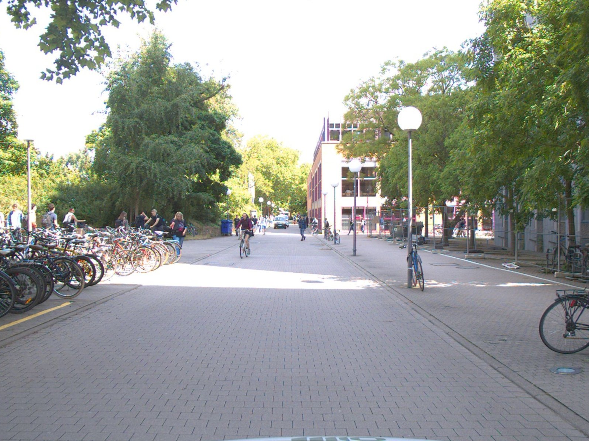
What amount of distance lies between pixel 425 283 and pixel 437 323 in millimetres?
4524

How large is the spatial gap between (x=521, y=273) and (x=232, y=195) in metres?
46.6

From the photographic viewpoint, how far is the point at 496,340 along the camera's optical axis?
25.1 ft

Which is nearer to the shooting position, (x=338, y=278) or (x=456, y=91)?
(x=338, y=278)

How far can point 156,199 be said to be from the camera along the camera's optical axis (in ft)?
111

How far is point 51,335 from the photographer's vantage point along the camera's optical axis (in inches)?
310

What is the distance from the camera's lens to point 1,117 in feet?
129

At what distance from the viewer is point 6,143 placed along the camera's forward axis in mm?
39666

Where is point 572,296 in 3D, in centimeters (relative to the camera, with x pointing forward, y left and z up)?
(646, -306, -80)

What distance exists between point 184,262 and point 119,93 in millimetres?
16148

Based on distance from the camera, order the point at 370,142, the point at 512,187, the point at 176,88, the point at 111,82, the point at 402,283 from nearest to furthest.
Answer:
1. the point at 402,283
2. the point at 512,187
3. the point at 111,82
4. the point at 176,88
5. the point at 370,142

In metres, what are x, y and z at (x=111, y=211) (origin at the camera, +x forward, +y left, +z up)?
(36.54, 11.18, 0.51)

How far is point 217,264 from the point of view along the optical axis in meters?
20.3

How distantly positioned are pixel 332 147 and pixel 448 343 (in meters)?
55.5

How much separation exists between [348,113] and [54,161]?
23.9 metres

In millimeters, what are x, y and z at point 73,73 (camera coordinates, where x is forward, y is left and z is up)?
(9688, 3585, 2267)

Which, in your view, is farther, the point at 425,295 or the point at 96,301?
the point at 425,295

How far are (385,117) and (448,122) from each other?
11234 millimetres

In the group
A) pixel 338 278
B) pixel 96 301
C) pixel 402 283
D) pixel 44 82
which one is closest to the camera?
pixel 44 82

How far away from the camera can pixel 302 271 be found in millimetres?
18214

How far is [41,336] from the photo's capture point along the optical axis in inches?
309

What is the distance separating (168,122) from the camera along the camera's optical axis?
35.8m

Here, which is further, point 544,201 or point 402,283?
point 402,283
